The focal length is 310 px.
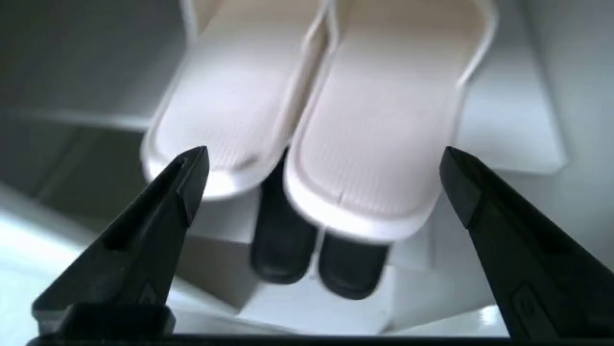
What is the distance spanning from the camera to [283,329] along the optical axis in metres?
0.535

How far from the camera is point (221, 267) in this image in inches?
23.31

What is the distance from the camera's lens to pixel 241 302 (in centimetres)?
57.1

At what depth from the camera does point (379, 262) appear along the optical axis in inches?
12.21

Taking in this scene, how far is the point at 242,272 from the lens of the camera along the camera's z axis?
589 millimetres

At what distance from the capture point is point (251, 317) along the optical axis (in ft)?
1.829

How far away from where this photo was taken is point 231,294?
22.72 inches
